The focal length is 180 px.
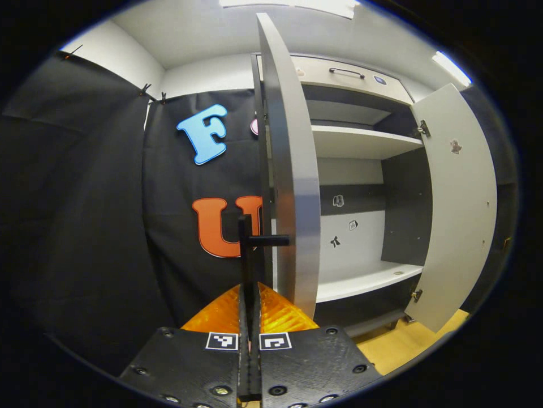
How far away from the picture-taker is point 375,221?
1.961 ft

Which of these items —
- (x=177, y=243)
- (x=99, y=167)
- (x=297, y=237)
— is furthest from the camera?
(x=177, y=243)

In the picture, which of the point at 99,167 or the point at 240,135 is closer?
the point at 99,167

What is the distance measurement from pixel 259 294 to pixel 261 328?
41 mm

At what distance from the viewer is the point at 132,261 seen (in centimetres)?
58.5

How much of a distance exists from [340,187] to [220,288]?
707mm

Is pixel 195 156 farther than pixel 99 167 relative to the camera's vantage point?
Yes

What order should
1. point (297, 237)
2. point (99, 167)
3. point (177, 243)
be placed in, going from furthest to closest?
point (177, 243) → point (99, 167) → point (297, 237)

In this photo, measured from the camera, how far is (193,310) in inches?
28.05

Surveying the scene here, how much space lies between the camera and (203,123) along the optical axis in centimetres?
74.8

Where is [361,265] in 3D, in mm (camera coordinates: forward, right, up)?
(585, 342, -256)

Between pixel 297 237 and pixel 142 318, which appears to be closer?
pixel 297 237

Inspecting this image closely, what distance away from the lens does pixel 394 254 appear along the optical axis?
51.9 cm

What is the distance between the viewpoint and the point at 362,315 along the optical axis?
1.563 ft

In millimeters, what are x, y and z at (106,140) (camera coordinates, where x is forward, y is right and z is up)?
(460, -659, 303)

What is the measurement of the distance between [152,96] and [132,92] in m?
0.215

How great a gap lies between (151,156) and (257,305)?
0.893 m

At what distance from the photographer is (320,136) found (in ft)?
1.150

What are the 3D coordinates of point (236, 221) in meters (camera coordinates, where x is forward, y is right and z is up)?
(0.744, -0.147, -0.085)

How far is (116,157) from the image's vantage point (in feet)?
1.741

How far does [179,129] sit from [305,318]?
3.058ft

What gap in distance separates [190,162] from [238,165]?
0.226m

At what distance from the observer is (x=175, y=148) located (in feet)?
2.392
